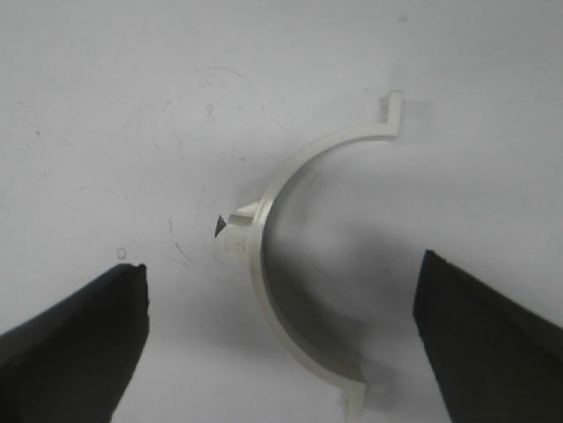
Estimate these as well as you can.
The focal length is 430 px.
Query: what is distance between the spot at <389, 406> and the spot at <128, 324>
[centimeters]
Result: 16.2 cm
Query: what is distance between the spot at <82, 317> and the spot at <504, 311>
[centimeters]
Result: 7.8 cm
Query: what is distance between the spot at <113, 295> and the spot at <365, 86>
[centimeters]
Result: 16.5 cm
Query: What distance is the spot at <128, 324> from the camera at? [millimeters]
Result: 100 mm
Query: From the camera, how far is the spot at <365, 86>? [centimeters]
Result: 21.8 cm
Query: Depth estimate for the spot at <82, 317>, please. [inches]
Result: 3.2 in
